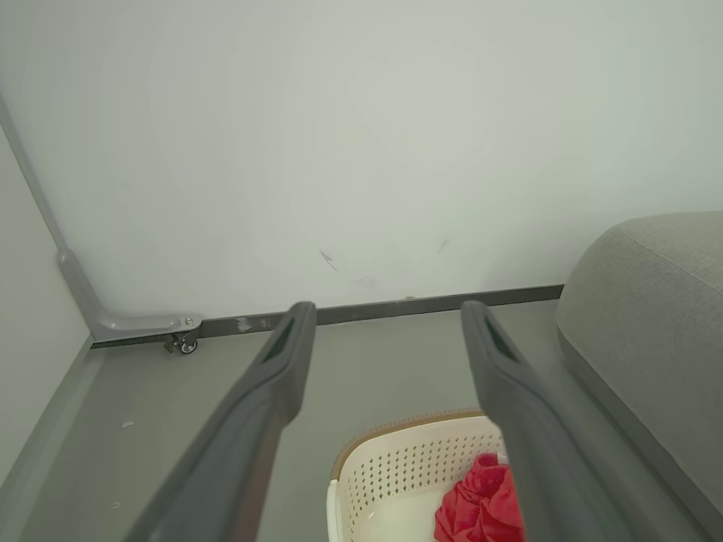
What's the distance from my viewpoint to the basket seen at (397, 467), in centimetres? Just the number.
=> 50.3
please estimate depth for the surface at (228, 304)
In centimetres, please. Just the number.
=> 84.1
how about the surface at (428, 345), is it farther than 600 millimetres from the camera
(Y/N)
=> Y
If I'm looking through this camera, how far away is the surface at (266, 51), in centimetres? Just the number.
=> 62.3
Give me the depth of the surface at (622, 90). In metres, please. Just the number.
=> 0.701
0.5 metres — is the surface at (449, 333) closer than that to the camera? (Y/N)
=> N
